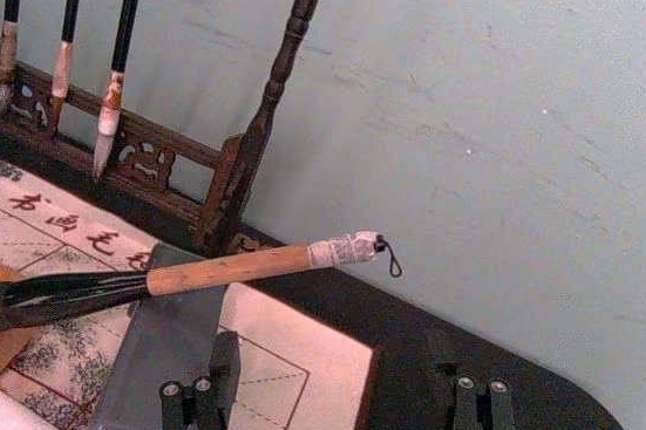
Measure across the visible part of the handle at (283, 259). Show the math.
Actual span ≈ 11.8 cm
Endpoints: (146, 282), (375, 244)
Span in the image = sqrt((375 - 146)^2 + (282 - 244)^2) = 232 px
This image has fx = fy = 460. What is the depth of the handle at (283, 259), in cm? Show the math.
Distance = focal length * actual span / span in the image = 460 * 11.8 / 232 = 23.4 cm
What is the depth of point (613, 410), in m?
0.424
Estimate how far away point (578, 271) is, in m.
0.390
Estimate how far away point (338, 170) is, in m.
0.419
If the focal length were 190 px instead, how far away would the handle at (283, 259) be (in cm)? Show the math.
Distance = focal length * actual span / span in the image = 190 * 11.8 / 232 = 9.7 cm
